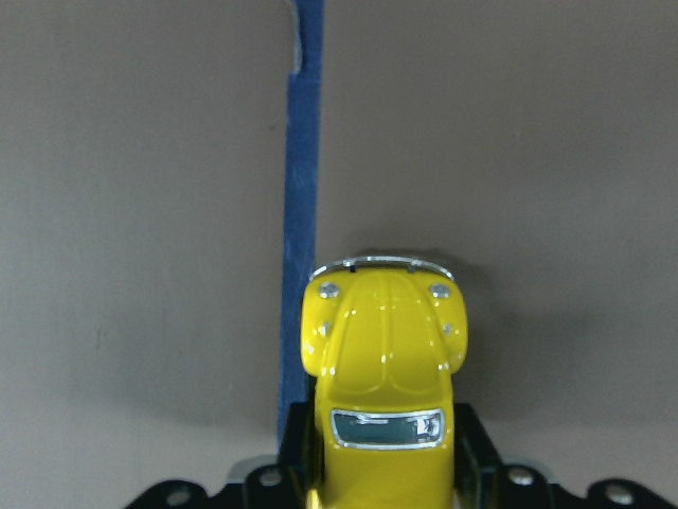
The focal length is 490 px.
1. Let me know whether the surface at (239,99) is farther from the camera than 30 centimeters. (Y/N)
N
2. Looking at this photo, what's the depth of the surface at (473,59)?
approximately 14.7 centimeters
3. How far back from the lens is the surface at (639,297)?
approximately 15.9 centimeters
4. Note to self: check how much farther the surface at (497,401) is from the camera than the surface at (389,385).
approximately 3.6 centimeters
